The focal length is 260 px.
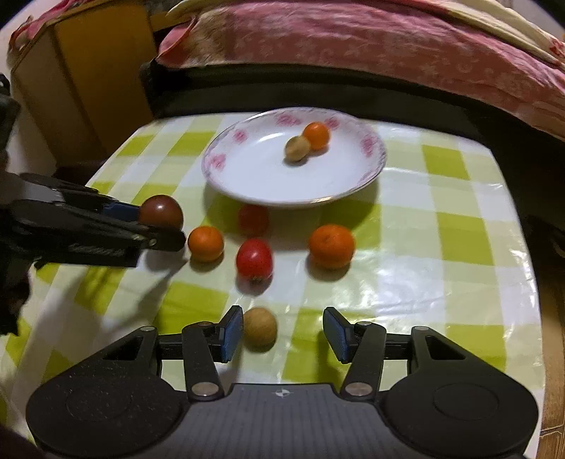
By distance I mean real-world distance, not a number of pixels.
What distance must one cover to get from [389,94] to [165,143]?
12.83 inches

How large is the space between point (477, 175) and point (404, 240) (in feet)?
0.49

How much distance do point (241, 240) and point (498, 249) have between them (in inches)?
9.48

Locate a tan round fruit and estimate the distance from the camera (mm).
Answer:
(297, 149), 258 mm

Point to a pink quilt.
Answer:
(353, 46)

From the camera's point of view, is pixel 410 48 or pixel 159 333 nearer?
pixel 159 333

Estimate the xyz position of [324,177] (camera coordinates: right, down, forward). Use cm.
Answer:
(3.9, -7.1, 25.2)

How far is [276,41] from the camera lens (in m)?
0.27

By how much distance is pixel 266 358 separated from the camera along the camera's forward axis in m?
0.17

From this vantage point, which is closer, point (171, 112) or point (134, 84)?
point (171, 112)

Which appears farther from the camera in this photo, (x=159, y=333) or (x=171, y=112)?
(x=171, y=112)

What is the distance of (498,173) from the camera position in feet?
0.77

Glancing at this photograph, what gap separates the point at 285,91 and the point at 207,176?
19.5 centimetres

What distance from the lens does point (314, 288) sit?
0.20m

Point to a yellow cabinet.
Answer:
(88,71)

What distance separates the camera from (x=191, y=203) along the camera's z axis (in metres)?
0.26

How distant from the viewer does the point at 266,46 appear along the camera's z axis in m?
0.28

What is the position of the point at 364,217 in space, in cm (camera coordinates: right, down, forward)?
(7.1, -2.9, 22.8)

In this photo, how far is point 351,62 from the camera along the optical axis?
269 mm

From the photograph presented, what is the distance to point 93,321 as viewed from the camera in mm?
190
